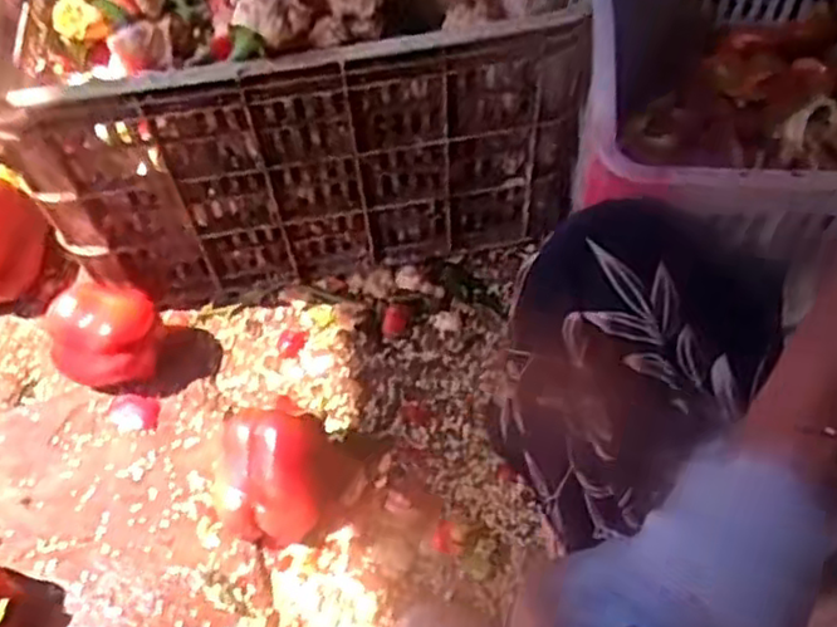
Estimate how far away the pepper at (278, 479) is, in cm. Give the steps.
Opposite edges: (278, 408), (278, 549)
Real size ~ 12.2 cm
Size in pixels = 549 - 408 = 141 px
Focal length ~ 860 px
Distance from the camera = focal length * real size / size in pixels = 860 * 12.2 / 141 = 74.4 cm
